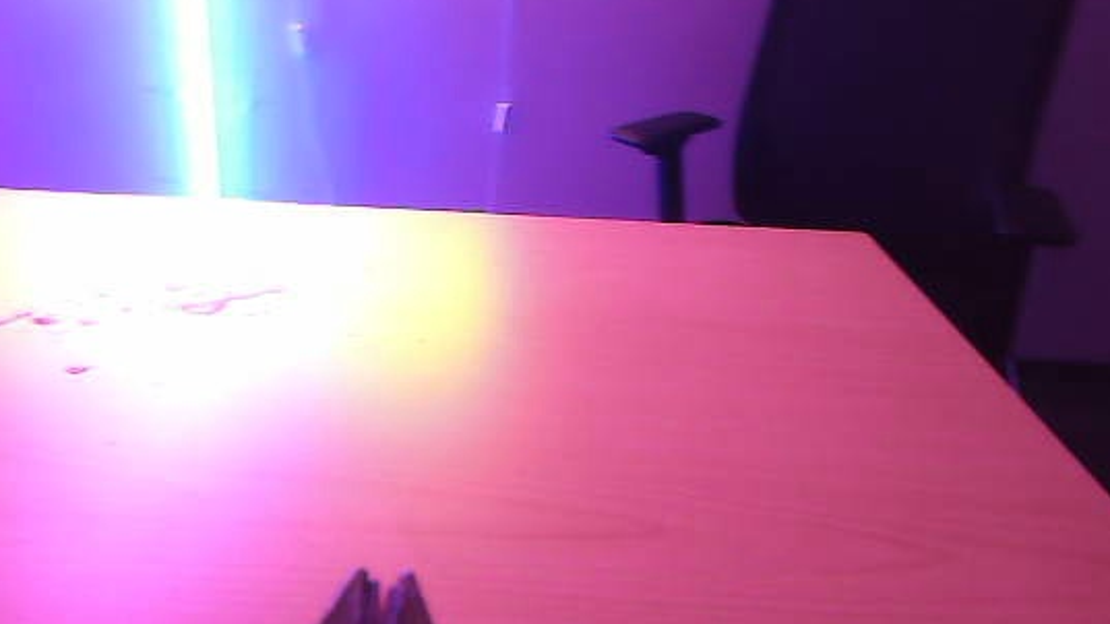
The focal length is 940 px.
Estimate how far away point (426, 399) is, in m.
0.481
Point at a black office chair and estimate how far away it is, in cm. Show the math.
Location: (916, 44)
Edge pixels: (757, 63), (1050, 79)
Apparent size = √((1050 − 757)² + (79 − 63)²) = 293 px
Physical size ≈ 42.0 cm
Depth = focal length × physical size ÷ apparent size = 940 × 42.0 ÷ 293 = 134.7 cm
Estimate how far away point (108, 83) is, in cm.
185.9
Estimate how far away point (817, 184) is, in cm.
148.3
